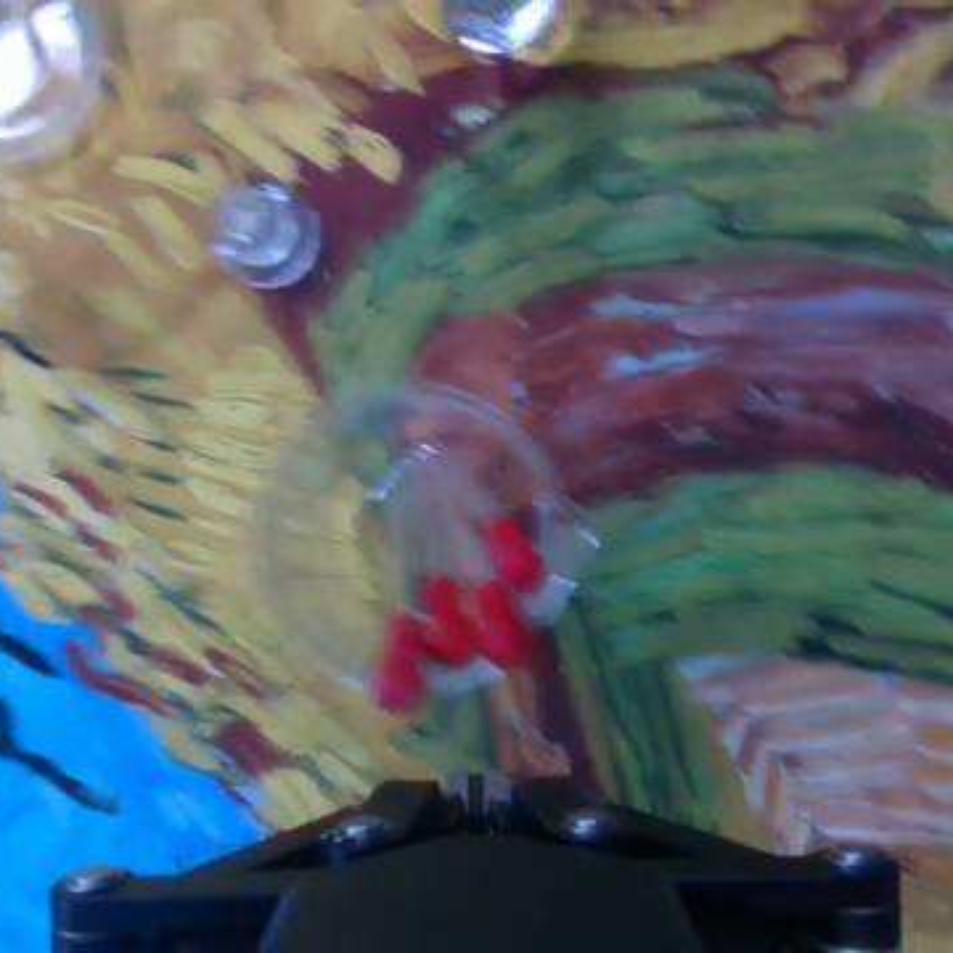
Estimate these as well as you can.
<question>Before I pick it up, is the vial wider than 3 inches?
(A) No
(B) Yes</question>
<answer>(A)</answer>
